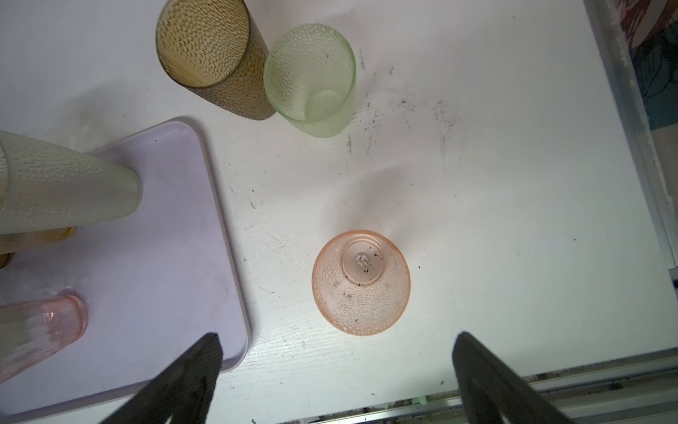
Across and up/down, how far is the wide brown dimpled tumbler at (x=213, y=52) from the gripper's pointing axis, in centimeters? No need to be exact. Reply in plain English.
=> To line the gripper up with the wide brown dimpled tumbler at (x=213, y=52) in its own frame, it should move 11 centimeters to the left and 11 centimeters up.
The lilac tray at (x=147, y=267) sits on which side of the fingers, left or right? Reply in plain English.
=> From the hand's current position, the lilac tray at (x=147, y=267) is to the left.
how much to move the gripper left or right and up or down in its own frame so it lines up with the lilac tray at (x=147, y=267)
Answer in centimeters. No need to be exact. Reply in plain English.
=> The in-plane displacement from the gripper axis to the lilac tray at (x=147, y=267) amounts to 22 centimeters to the left and 10 centimeters down.
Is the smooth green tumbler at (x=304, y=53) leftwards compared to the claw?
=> Yes
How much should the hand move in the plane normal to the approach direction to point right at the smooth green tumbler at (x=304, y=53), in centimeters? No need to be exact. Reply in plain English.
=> The alignment correction needed for the smooth green tumbler at (x=304, y=53) in the tool frame is 3 centimeters to the left and 11 centimeters up.
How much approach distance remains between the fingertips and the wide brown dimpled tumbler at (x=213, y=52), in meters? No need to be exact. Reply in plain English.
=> Counting only the direction the gripper points, the wide brown dimpled tumbler at (x=213, y=52) is ahead of the jaw tips by 0.20 meters.
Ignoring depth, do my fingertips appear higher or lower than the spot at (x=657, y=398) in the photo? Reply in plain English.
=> In the photo, the fingertips appear higher than the spot at (x=657, y=398).
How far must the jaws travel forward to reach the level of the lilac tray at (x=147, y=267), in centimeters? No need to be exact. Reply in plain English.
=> The approach-axis offset between the TCP and the lilac tray at (x=147, y=267) is 16 centimeters.
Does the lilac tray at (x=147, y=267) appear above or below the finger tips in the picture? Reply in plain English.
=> The lilac tray at (x=147, y=267) appears above the finger tips in the picture.
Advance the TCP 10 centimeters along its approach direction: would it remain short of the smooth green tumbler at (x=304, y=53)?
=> Yes
